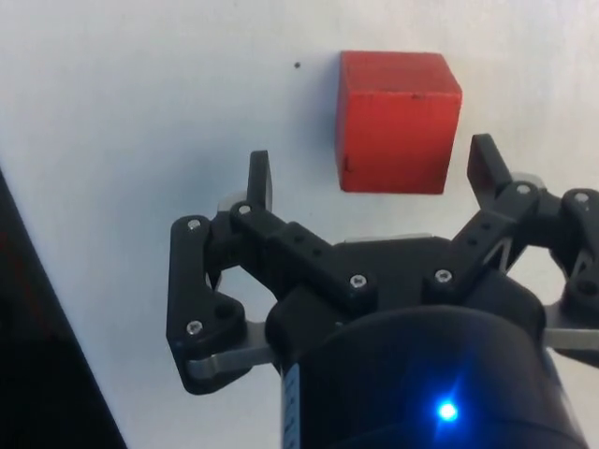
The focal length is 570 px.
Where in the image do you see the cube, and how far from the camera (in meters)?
(398, 121), 0.225 meters

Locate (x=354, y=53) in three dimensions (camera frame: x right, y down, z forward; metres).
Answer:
(0.025, -0.086, 0.270)

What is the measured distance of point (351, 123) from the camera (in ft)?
0.74

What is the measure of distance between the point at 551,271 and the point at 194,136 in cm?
23.1

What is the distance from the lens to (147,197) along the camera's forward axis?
0.33 meters

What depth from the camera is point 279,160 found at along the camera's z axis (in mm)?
311

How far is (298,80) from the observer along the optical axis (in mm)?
284

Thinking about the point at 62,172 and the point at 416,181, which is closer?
the point at 416,181

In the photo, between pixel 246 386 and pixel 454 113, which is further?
pixel 246 386

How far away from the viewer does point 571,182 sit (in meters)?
0.32

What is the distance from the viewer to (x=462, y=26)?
0.27 metres

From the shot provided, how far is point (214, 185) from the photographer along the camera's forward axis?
320 mm

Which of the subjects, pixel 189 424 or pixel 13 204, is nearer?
pixel 13 204

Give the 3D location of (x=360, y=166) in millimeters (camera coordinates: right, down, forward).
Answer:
(25, -28, 239)

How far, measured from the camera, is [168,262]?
35.4 centimetres

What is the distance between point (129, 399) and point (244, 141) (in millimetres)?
239

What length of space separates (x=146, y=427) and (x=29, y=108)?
0.27m

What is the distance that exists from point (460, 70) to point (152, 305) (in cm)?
23.7
